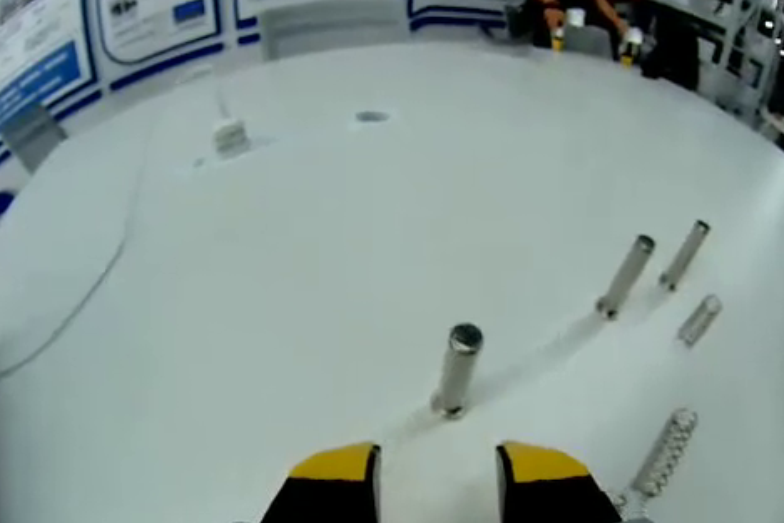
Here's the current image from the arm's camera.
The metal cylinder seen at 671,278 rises 5.7 cm from the table.
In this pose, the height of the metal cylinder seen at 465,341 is 5.8 cm.
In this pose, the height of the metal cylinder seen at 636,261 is 5.6 cm.
